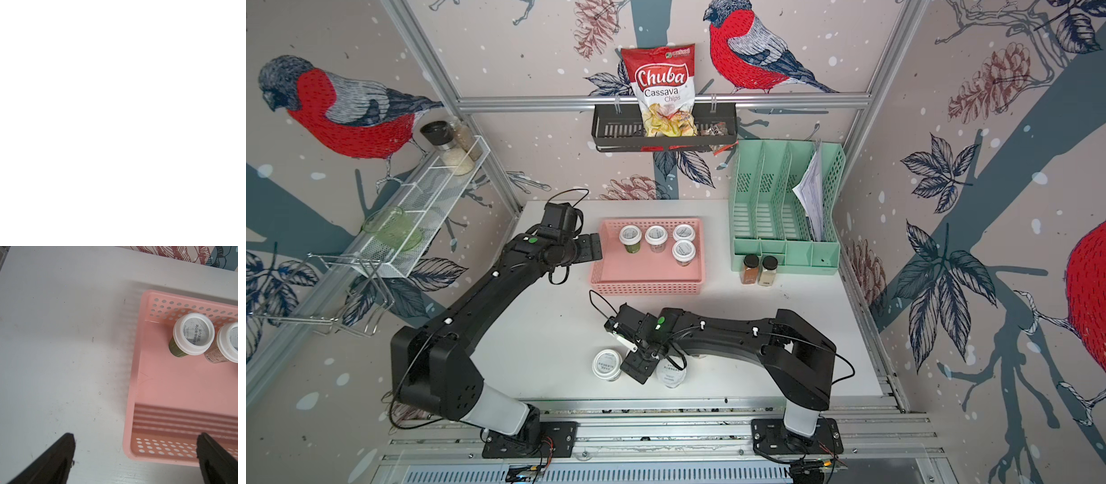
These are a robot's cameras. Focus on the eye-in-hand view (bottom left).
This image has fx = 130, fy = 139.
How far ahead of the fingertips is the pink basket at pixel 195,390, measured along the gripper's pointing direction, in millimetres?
around 172mm
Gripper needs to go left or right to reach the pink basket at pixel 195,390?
right
